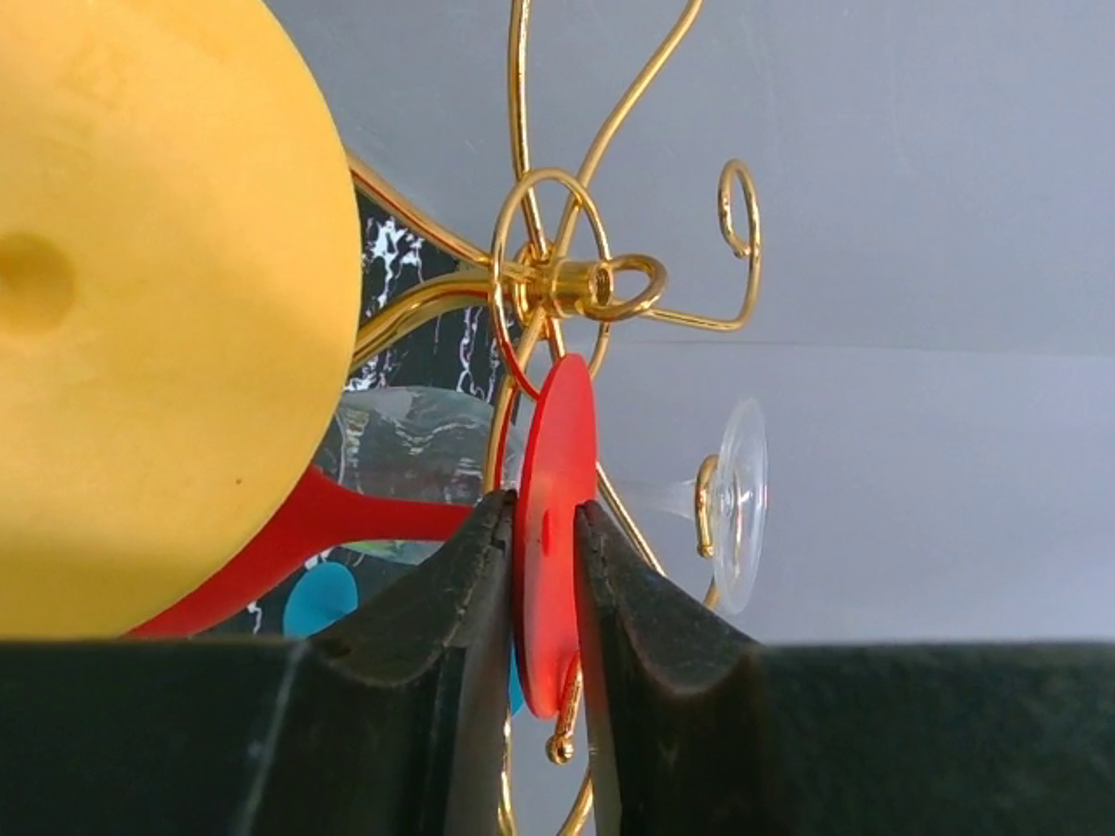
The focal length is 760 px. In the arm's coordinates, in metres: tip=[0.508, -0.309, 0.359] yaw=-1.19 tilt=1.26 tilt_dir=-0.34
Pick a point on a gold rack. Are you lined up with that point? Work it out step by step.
Gold rack: pixel (549, 295)
Where the gripper would land if it went straight down: (352, 496)
Offset right in the image ≈ 0.027 m
Offset up in the image ≈ 0.046 m
Image right, in the arm's axes = (cos(yaw), sin(yaw)) = (cos(-1.19), sin(-1.19)) = (0.372, -0.928)
Image up, in the arm's axes = (-sin(yaw), cos(yaw)) = (0.928, 0.372)
Move = offset right * image right + offset up * image up = 0.027 * (0.372, -0.928) + 0.046 * (0.928, 0.372) = (0.053, -0.008) m
Goal = tip + move = (0.508, -0.309) + (0.053, -0.008) = (0.561, -0.317) m
Length of the move = sqrt(0.053^2 + (-0.008)^2) = 0.054 m
Lined up (within 0.02 m)? 0.054 >= 0.02, so no
